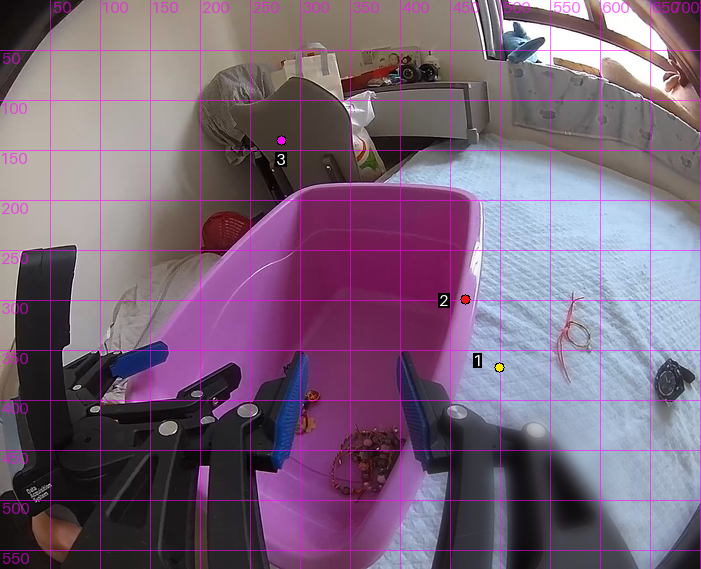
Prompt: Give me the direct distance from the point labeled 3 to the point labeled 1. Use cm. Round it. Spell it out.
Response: eighty-six centimetres

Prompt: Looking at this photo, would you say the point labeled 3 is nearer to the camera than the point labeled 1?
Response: no

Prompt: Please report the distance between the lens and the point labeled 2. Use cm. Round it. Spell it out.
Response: seventeen centimetres

